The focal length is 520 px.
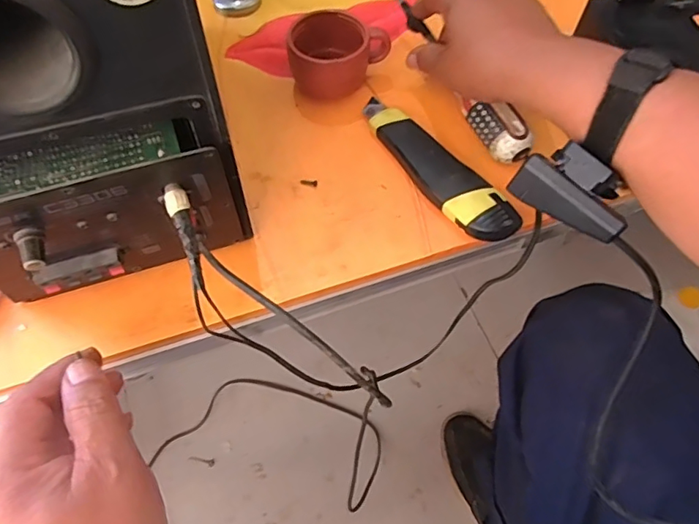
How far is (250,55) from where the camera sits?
469 mm

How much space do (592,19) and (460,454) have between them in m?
0.59

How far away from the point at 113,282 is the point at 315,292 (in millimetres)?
139

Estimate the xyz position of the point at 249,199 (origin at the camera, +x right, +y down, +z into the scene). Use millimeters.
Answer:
(-75, -47, 393)

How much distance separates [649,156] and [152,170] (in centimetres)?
26.3

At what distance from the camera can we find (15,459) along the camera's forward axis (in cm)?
23.1

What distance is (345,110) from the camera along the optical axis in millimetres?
441

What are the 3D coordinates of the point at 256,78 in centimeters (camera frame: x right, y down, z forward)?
(-8.1, -16.0, 45.4)

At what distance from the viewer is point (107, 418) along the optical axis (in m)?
0.25

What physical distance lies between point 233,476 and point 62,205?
0.63 meters

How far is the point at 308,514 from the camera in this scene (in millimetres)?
767

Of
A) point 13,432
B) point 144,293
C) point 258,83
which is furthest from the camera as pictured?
point 258,83

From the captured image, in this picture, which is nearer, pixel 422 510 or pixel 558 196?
pixel 558 196

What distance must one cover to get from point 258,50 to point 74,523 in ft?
1.30

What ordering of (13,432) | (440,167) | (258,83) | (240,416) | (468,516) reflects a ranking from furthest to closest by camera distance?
1. (240,416)
2. (468,516)
3. (258,83)
4. (440,167)
5. (13,432)

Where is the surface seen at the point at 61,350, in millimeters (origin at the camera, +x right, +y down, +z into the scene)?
(-186, 57, 334)

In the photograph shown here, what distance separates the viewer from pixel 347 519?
2.502ft

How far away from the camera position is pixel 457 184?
38.2 cm

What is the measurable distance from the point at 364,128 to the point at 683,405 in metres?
0.32

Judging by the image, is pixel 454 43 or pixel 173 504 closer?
pixel 454 43

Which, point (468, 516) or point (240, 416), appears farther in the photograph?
point (240, 416)

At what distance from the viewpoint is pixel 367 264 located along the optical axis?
14.49 inches
